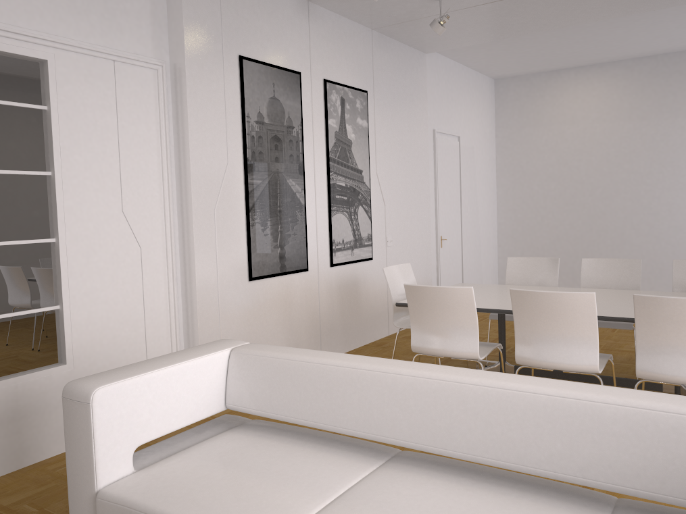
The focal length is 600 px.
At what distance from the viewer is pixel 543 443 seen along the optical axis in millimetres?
1806

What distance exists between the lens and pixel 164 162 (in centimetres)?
426

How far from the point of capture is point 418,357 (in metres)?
5.69

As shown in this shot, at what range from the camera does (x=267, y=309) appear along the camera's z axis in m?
4.99

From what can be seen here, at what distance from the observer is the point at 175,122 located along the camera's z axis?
4.32 meters

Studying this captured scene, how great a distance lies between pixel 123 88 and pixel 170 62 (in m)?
0.47

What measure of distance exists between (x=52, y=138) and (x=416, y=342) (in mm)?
2600

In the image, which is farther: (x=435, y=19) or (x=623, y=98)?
(x=623, y=98)

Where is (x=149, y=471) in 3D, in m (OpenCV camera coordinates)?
(-0.69, 0.76, 2.15)

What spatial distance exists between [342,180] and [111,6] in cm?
263

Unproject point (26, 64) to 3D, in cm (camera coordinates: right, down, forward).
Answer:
(-185, -113, 349)

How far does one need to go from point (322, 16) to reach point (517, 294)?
345 centimetres

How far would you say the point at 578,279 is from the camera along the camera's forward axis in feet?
31.1

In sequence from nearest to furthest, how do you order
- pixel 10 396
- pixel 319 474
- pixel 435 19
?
pixel 319 474
pixel 10 396
pixel 435 19

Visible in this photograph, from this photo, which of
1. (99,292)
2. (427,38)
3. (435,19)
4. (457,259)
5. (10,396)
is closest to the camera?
(10,396)

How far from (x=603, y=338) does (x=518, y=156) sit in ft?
14.4

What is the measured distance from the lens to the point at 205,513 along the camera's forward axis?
1.82 metres

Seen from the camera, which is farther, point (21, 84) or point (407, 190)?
point (407, 190)

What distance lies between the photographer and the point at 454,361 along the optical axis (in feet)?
18.0

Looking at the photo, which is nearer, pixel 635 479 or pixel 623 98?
pixel 635 479

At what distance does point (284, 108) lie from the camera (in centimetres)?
510

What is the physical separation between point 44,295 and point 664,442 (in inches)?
131

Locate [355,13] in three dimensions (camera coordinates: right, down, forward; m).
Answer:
(0.12, -2.37, 5.79)
